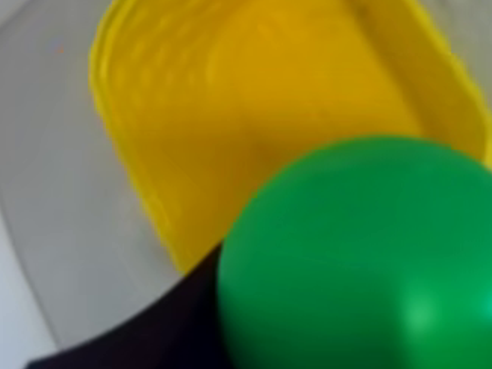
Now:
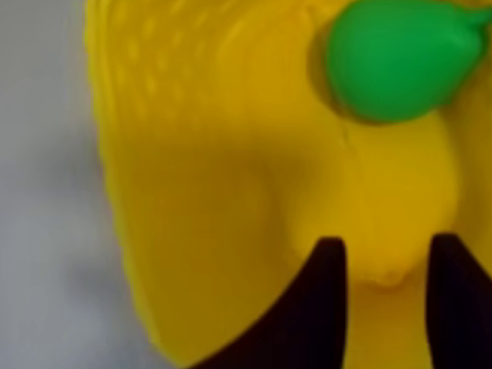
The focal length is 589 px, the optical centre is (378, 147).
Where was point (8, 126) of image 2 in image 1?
[67, 181]
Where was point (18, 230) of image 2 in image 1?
[99, 260]
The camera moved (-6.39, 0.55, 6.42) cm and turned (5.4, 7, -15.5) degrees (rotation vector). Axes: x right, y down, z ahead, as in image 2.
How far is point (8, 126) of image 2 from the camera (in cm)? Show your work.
Same point in image 1: (67, 181)
Lens distortion: too large to triangulate
Depth ~ 35.4 cm
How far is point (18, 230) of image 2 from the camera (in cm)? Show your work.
Same point in image 1: (99, 260)
Lens distortion: too large to triangulate
Depth ~ 34.5 cm
